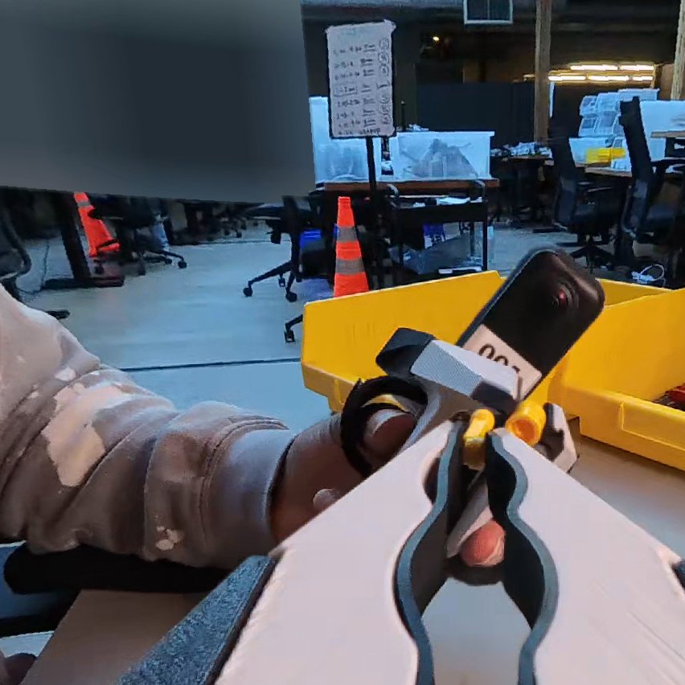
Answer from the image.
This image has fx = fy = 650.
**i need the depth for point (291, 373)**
roughly 304.3 centimetres

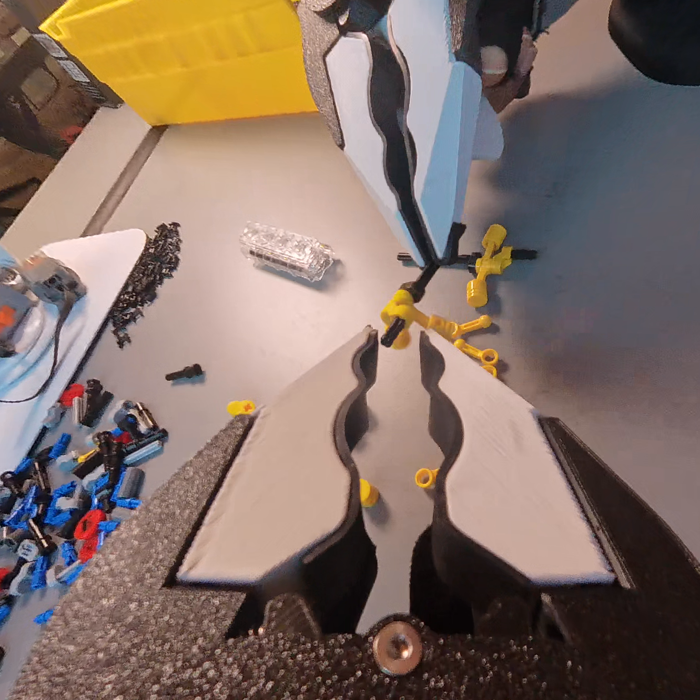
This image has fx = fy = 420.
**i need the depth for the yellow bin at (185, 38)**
roughly 36.1 centimetres

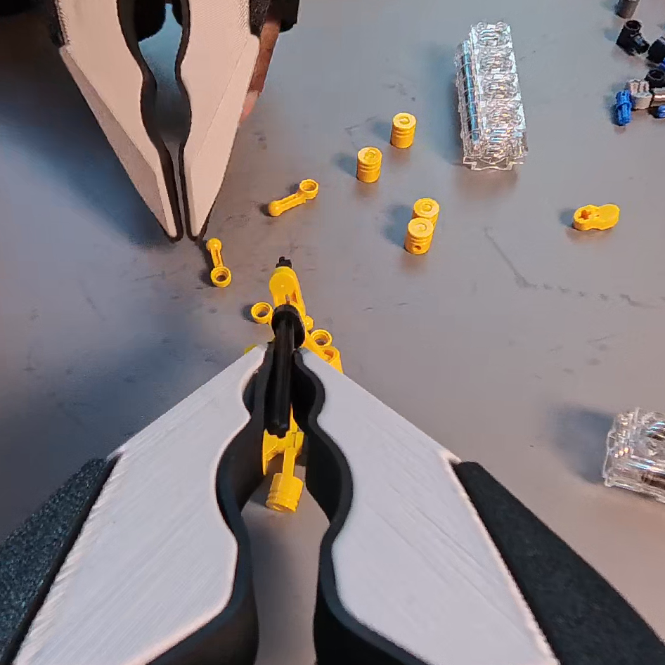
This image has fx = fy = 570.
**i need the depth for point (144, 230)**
roughly 23.2 centimetres

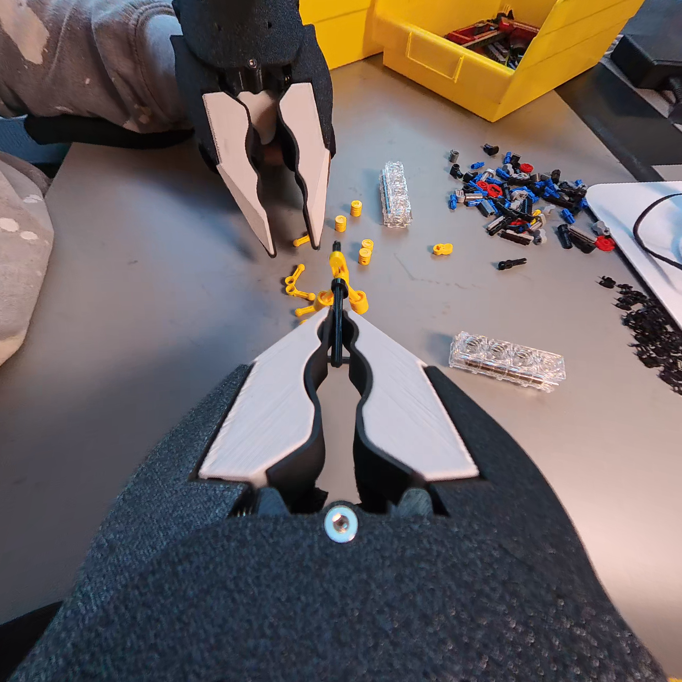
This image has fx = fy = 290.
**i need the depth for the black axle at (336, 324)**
roughly 13.2 centimetres

